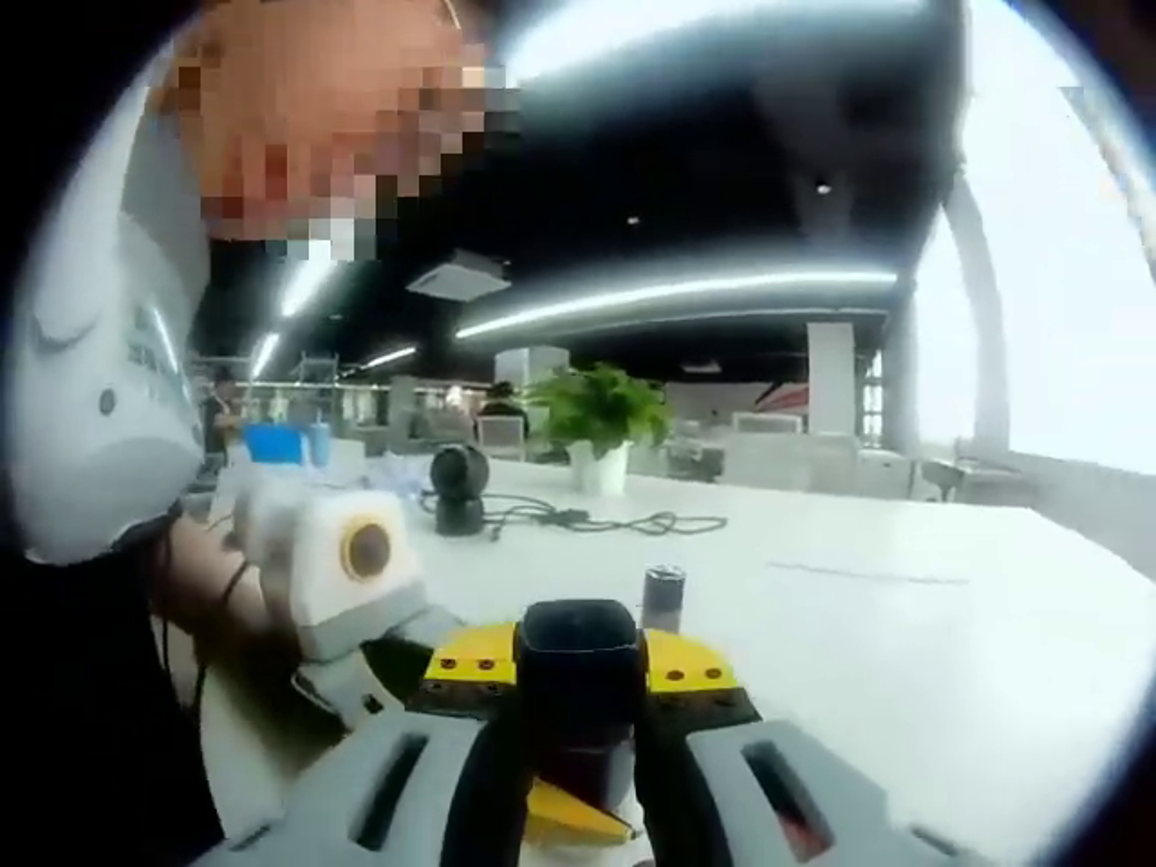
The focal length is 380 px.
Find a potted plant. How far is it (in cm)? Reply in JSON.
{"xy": [604, 410], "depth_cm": 86.8}
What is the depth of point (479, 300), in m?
4.416
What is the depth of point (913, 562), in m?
0.379
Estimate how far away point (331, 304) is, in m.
3.829
